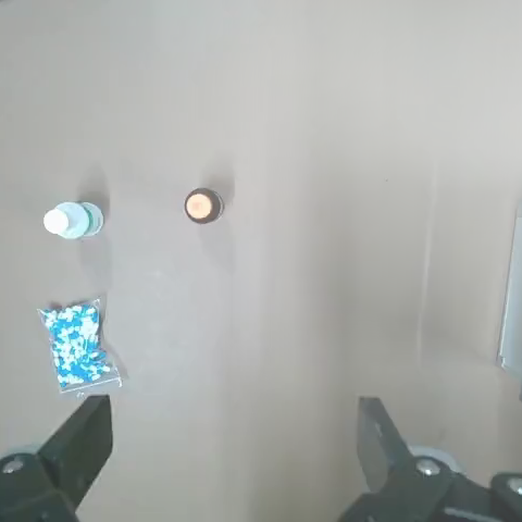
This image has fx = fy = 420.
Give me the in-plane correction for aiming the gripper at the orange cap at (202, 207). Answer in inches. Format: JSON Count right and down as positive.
{"right_in": -2.5, "down_in": -3.0}

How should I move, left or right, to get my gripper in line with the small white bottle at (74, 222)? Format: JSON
{"result": "left"}

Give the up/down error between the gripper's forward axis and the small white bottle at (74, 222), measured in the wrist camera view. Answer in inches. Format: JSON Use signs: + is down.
{"down_in": -2.3}

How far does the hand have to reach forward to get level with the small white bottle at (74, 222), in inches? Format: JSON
{"result_in": 14.3}

